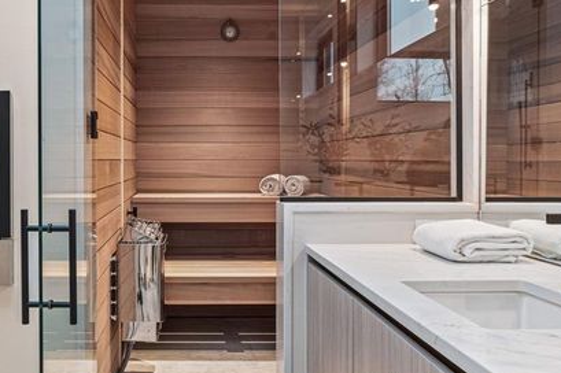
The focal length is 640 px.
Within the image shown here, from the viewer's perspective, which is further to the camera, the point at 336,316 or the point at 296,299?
the point at 296,299

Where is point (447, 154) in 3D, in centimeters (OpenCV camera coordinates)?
(60, -12, 248)

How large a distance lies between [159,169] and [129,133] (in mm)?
693

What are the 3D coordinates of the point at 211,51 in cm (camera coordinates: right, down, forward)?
(-51, -99, 462)

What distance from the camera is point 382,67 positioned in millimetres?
2504

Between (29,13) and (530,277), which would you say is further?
(29,13)

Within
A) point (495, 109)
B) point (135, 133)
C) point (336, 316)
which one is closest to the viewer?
point (336, 316)

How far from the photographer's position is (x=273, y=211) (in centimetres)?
434

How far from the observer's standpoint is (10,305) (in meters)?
2.20

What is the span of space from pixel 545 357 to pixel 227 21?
391cm

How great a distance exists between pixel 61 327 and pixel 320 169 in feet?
3.75

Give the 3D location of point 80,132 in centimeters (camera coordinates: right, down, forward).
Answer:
(-64, -17, 196)

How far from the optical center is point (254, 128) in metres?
4.72

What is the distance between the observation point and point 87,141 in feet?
6.82

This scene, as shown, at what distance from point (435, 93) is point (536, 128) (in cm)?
50

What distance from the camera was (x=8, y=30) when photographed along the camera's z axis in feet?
7.14

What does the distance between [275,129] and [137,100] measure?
1035 millimetres

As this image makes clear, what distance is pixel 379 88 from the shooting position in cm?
249

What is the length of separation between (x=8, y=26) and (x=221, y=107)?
255 centimetres

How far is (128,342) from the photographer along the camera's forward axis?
372 cm

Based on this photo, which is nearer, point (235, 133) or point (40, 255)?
point (40, 255)

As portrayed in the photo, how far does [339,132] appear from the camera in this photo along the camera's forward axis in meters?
2.44

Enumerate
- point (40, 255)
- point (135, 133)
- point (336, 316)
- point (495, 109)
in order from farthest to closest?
point (135, 133)
point (495, 109)
point (336, 316)
point (40, 255)
